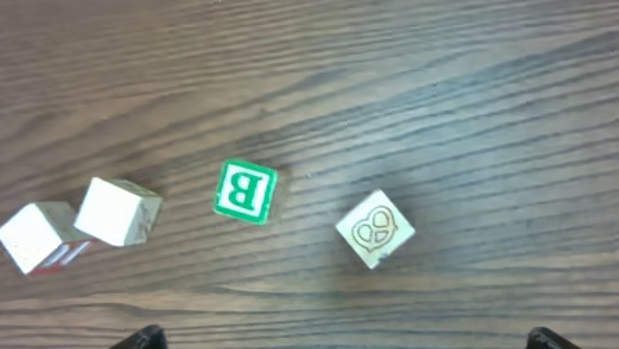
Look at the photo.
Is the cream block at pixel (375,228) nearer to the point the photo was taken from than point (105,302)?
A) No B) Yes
B)
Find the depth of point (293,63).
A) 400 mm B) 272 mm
B)
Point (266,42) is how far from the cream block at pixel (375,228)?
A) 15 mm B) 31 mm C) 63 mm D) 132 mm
D)
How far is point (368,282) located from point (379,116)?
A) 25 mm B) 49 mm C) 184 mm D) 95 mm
D)
